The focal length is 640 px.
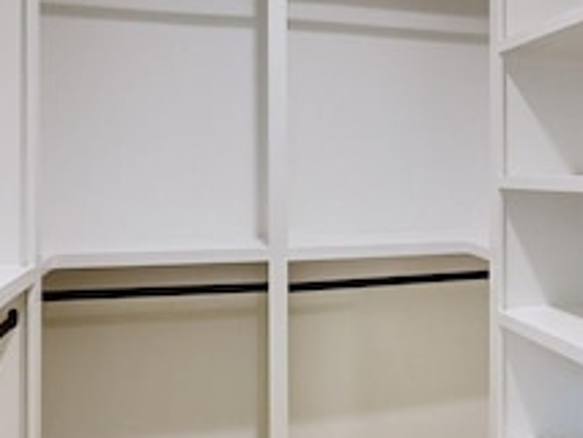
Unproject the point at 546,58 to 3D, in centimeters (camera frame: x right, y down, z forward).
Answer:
(75, -47, 173)

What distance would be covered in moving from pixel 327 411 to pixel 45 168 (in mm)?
1222

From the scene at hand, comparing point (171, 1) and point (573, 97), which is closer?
point (573, 97)

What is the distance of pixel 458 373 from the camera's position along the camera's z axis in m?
2.36

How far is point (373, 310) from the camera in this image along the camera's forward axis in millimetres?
2289

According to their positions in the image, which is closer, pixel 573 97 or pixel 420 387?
pixel 573 97

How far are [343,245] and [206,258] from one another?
0.43 m

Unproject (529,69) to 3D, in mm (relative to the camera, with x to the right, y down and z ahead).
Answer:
(698, -434, 1726)

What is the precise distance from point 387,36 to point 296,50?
1.07ft

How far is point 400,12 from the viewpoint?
2183 millimetres

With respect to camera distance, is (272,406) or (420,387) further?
(420,387)

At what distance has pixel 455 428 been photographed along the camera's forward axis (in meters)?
2.36

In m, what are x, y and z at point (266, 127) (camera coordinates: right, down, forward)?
(-0.05, -0.29, 1.99)

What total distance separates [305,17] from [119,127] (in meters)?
0.70

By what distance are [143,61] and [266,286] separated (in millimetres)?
816

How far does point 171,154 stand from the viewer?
2.14m

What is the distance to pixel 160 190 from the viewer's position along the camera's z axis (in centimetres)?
214

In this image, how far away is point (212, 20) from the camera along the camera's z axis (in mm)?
2112

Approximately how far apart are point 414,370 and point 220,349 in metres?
0.70

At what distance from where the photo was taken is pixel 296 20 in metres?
2.14

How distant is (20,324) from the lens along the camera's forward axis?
1.55m
